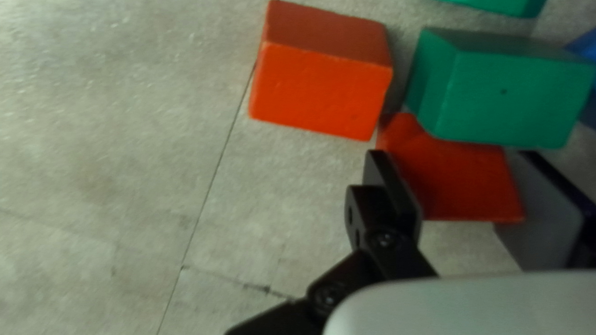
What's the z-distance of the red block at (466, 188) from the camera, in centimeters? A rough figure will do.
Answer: ~15 cm.
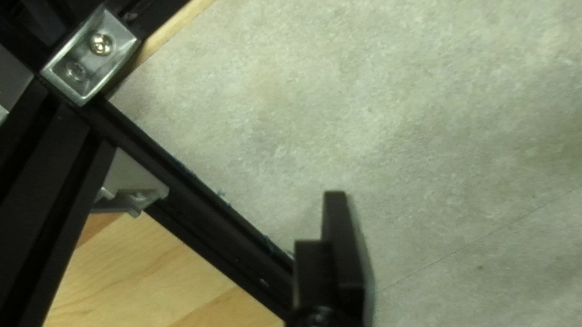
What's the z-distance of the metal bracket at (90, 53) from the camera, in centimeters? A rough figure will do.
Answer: ~23 cm.
